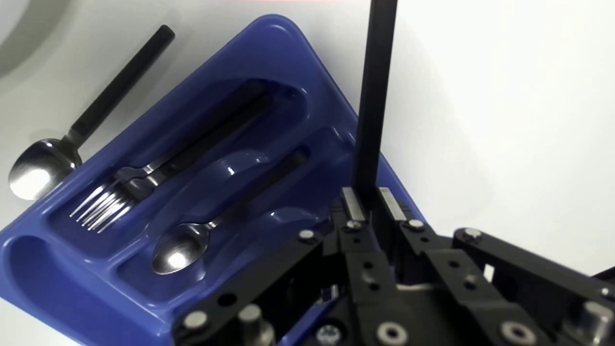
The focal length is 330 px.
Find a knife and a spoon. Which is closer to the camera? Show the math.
Knife: at (375, 96), depth: about 15.0 cm
Spoon: at (185, 247), depth: about 30.4 cm
Comparison: 15.0 < 30.4
Closer: knife
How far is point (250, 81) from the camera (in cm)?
25.1
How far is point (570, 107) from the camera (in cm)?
27.7
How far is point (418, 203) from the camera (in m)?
0.316
